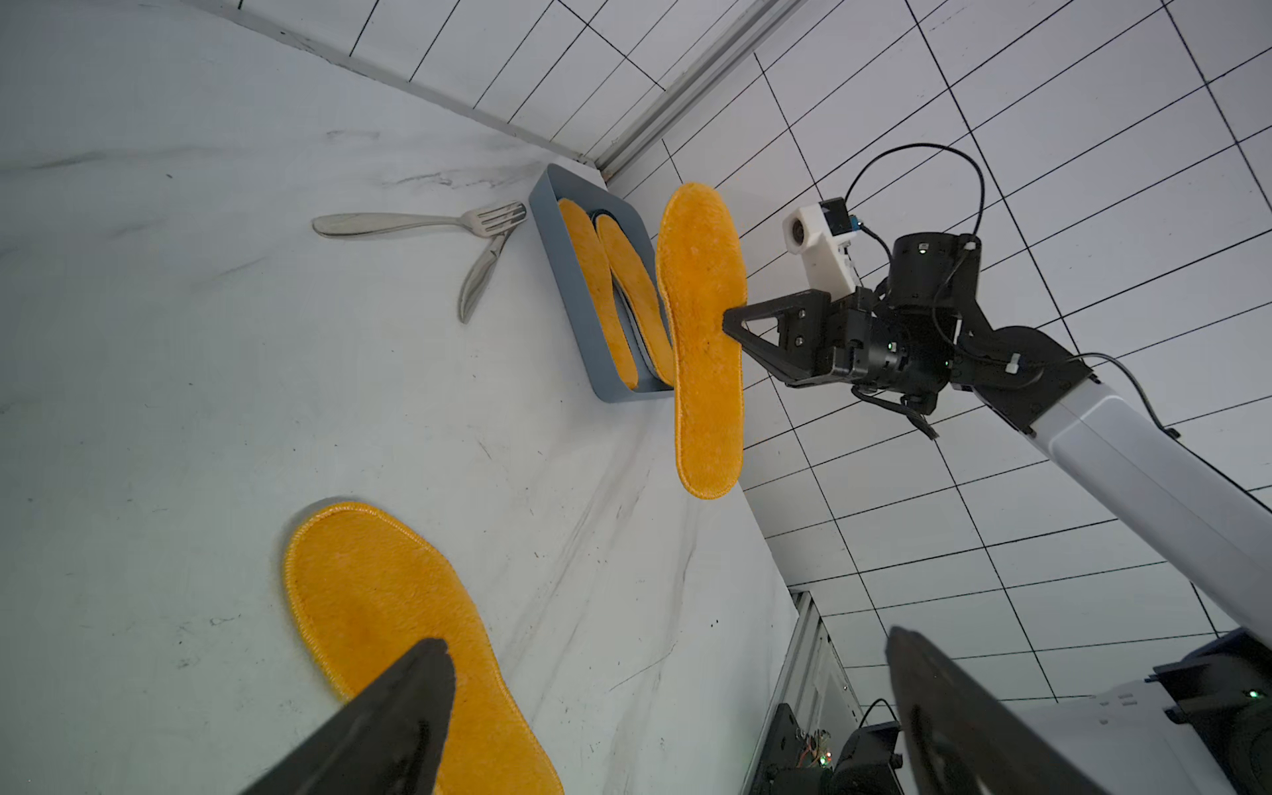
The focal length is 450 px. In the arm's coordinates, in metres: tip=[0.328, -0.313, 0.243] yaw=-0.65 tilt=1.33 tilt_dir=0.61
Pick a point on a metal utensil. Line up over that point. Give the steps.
Metal utensil: pixel (479, 274)
Spot straight below the gripper: (275, 736)
Offset right in the picture ~ 0.003 m
Offset up in the picture ~ 0.325 m
Picture right, in the arm's axes = (cos(yaw), sin(yaw)) = (cos(-0.65), sin(-0.65)) = (0.796, -0.605)
Picture up, in the arm's axes = (-sin(yaw), cos(yaw)) = (0.605, 0.796)
Move = offset right * picture right + offset up * picture up = 0.003 * (0.796, -0.605) + 0.325 * (0.605, 0.796) = (0.199, 0.257) m
New position = tip + move = (0.328, -0.313) + (0.199, 0.257) = (0.527, -0.056) m
Distance to move = sqrt(0.199**2 + 0.257**2) = 0.325 m
Already lined up (within 0.02 m)? 0.325 >= 0.02, so no
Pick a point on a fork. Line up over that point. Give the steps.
Fork: pixel (487, 222)
Spot straight below the gripper: (275, 736)
Offset right in the picture ~ -0.009 m (measured parallel to the ground, though from here the point appears right of the landing spot)
Offset up in the picture ~ 0.389 m
Picture right, in the arm's axes = (cos(yaw), sin(yaw)) = (cos(-0.65), sin(-0.65)) = (0.796, -0.605)
Picture up, in the arm's axes = (-sin(yaw), cos(yaw)) = (0.605, 0.796)
Move = offset right * picture right + offset up * picture up = -0.009 * (0.796, -0.605) + 0.389 * (0.605, 0.796) = (0.228, 0.315) m
New position = tip + move = (0.328, -0.313) + (0.228, 0.315) = (0.556, 0.002) m
Distance to move = sqrt(0.228**2 + 0.315**2) = 0.389 m
Already lined up (within 0.02 m)? 0.389 >= 0.02, so no
